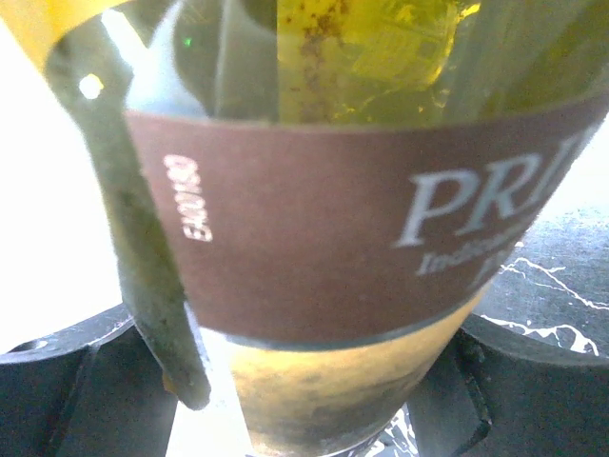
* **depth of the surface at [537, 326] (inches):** 11
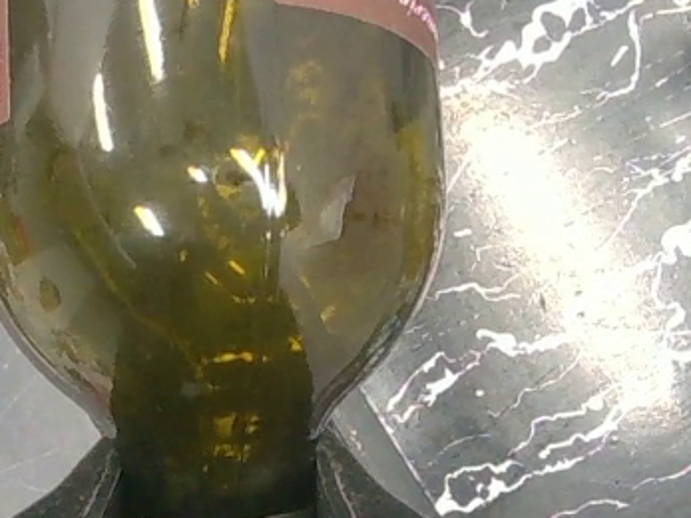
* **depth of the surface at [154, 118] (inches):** 4
